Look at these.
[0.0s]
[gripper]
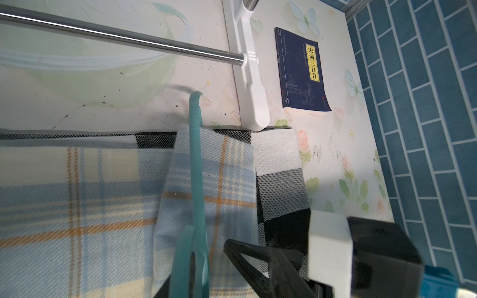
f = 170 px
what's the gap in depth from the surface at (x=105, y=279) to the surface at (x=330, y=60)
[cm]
30.8
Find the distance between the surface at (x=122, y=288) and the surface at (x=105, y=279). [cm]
2.0
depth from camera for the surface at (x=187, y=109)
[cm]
26.6
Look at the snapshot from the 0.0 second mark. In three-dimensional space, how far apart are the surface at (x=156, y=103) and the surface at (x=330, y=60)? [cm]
49.5
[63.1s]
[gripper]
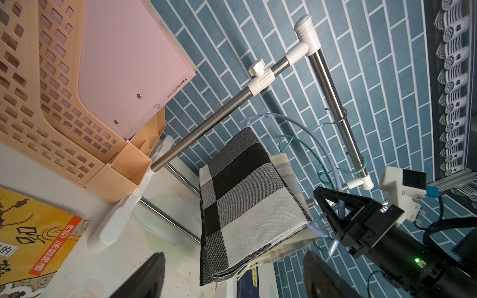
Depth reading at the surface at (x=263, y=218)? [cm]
32.6
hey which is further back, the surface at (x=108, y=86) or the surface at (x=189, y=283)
surface at (x=189, y=283)
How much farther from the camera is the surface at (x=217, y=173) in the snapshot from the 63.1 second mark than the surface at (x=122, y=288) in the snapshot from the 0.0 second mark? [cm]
27.4
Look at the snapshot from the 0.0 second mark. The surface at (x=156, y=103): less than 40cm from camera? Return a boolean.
True
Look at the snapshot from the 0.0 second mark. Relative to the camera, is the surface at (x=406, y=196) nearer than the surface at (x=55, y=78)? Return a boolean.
False
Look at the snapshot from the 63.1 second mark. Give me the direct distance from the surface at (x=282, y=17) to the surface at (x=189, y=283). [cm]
71.2
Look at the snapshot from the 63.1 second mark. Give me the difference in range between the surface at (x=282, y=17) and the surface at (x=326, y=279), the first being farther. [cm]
38.4
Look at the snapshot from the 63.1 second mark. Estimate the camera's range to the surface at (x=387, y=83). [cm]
53.0
